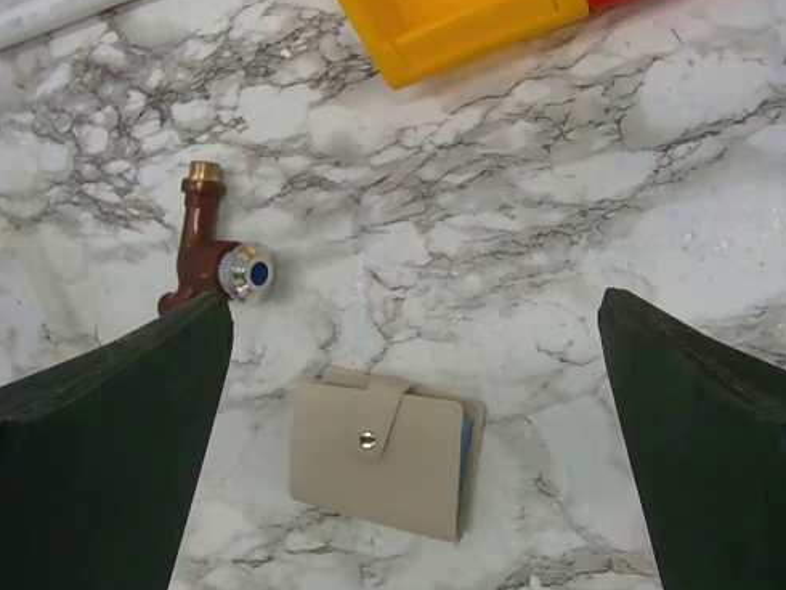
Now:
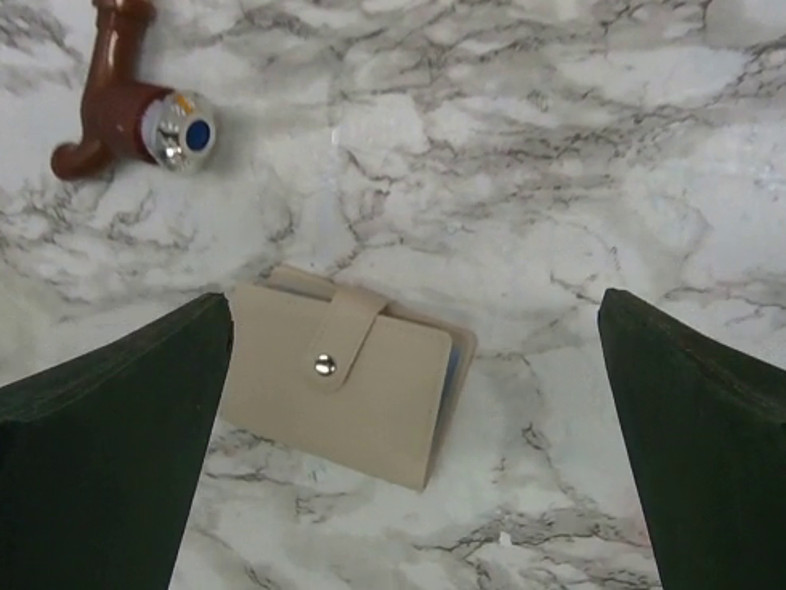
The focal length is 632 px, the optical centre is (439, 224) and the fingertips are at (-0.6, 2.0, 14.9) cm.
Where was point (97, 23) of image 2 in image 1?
[185, 203]
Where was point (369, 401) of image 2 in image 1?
[405, 466]
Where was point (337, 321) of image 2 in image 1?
[373, 402]
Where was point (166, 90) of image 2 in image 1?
[234, 244]
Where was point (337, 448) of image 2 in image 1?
[384, 510]
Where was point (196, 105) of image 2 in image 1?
[256, 251]
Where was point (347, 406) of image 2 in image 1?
[388, 473]
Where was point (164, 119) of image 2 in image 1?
[234, 264]
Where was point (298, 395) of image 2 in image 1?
[349, 469]
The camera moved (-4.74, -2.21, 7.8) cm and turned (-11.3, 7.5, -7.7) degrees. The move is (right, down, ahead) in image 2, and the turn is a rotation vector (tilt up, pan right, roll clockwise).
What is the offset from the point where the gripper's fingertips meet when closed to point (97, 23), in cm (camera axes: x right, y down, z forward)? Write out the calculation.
Match in image 1: (185, 203)
Lens distortion: small, but the parallax is too slight for a reliable depth
Estimated depth ≈ 30.0 cm
Right of the camera ≈ -16.5 cm
Down from the camera ≈ -9.7 cm
From the fingertips = (right, down, depth) - fingertips = (-16.5, -9.7, 30.0) - (-0.6, 2.0, 14.9) = (-15.9, -11.7, 15.1) cm
Between the fingers? no
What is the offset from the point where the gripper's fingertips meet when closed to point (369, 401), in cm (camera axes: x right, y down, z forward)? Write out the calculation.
Match in image 1: (405, 466)
Lens distortion: small
Without the rotation = (405, 466) rotated by (11.3, -7.5, 7.7) degrees = (302, 323)
Disparity in y = 323 - 401 = -78 px
Pixels from centre = 323 - 224 = 99 px
Depth = (focal length × move down - pixels from centre × move ahead) / disparity = (632 × (-2.21) - 99 × 7.8) / (-78) = (-1396.72 - 772.2) / (-78) = -2168.92 / (-78) = 27.8 cm
Right of the camera = (x - centre x) × depth / focal length = (369 - 439) × 27.8 / 632 = -3.1 cm
Down from the camera = (y - centre y) × depth / focal length = (401 - 224) × 27.8 / 632 = 7.8 cm
From the fingertips = (right, down, depth) - fingertips = (-3.1, 7.8, 27.8) - (-0.6, 2.0, 14.9) = (-2.5, 5.8, 12.9) cm
Between the fingers? no
